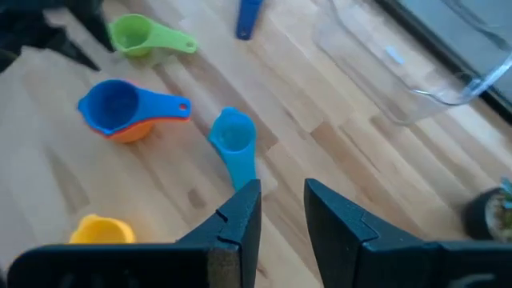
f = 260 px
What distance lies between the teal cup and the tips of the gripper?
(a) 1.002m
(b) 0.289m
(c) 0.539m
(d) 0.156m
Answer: b
